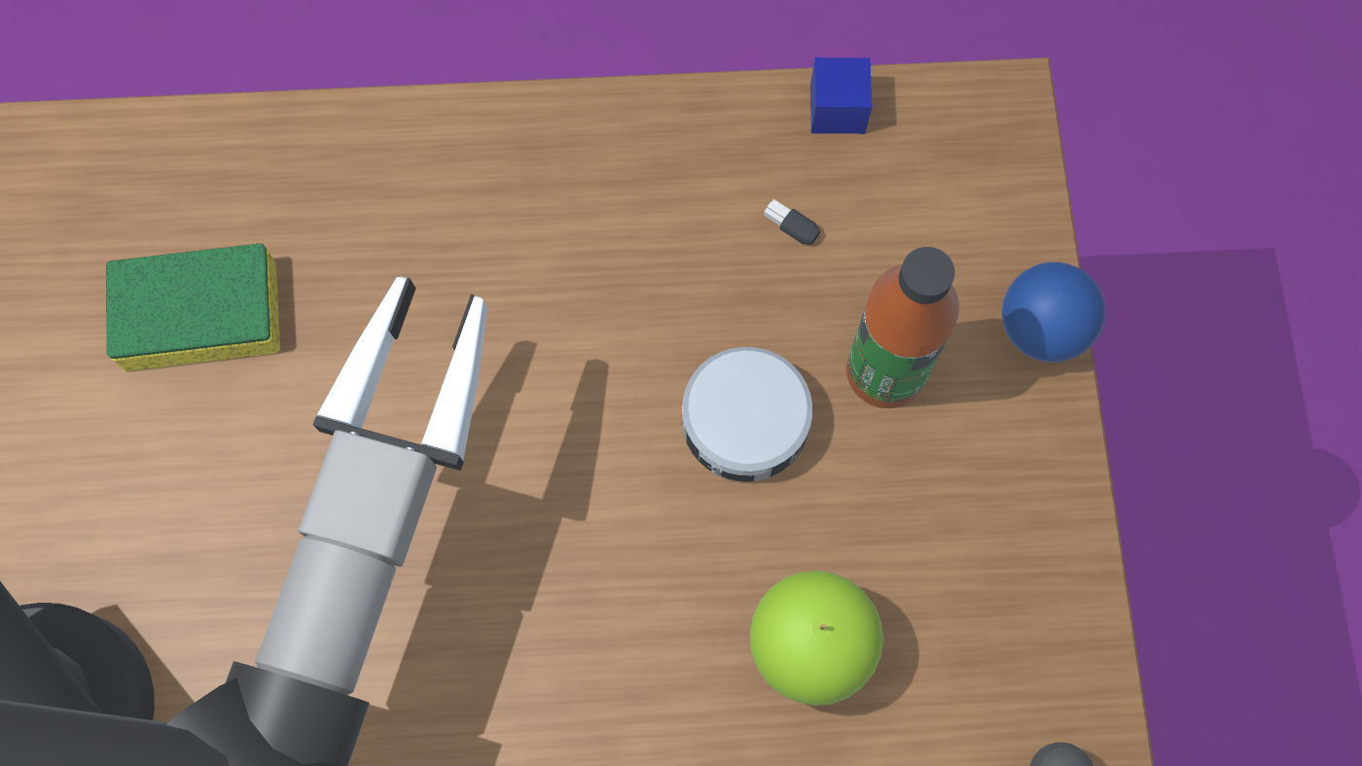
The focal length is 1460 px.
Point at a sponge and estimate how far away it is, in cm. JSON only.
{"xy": [192, 307], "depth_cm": 97.0}
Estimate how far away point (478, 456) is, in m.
0.971
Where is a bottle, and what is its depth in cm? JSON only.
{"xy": [904, 329], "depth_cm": 85.7}
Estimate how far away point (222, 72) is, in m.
1.831
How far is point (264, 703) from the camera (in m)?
0.758
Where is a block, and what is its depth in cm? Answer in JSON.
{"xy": [841, 95], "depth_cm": 101.3}
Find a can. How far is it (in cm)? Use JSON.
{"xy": [746, 414], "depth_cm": 94.4}
